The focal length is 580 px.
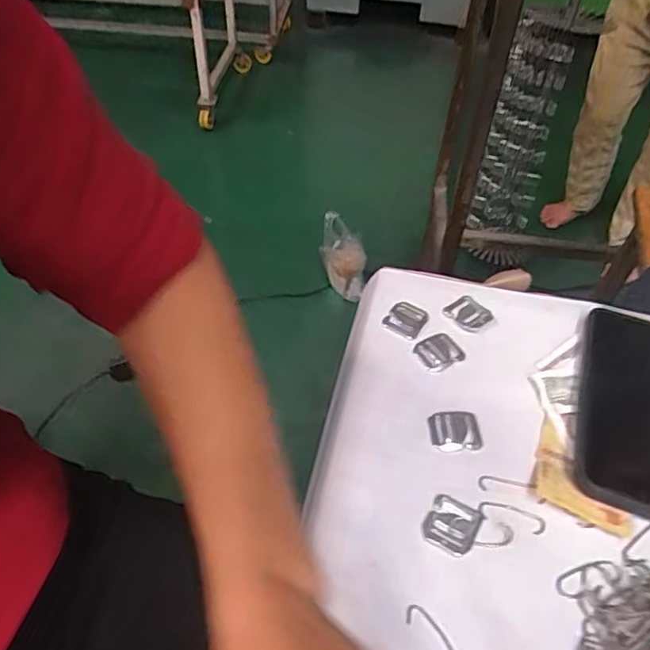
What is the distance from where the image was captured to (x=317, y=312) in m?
1.536

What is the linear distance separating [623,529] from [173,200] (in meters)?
0.333

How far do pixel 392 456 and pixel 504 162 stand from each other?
1.380m

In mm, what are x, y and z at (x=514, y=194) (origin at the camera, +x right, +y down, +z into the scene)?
(524, -360, 1597)

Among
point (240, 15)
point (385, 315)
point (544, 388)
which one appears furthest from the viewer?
point (240, 15)

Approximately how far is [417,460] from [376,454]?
2.7 centimetres

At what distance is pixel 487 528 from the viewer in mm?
356

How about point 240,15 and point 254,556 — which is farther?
point 240,15

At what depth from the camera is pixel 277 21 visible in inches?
97.05

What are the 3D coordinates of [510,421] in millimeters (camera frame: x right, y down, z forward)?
(130, 68, 407)

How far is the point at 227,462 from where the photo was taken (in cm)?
28.0

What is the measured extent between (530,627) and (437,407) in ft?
0.485

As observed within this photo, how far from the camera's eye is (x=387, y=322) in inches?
18.38

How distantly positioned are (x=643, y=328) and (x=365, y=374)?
0.751 ft

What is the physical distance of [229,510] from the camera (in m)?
0.260

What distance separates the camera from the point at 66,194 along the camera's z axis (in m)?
0.255

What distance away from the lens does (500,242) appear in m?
1.336

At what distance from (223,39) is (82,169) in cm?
256.4

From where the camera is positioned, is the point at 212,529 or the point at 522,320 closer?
the point at 212,529

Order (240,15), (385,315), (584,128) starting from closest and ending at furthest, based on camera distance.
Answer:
(385,315) → (584,128) → (240,15)

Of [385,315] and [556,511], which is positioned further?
[385,315]

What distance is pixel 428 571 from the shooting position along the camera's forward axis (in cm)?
33.8

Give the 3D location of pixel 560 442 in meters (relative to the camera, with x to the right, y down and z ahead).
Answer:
(0.162, 0.081, 0.400)
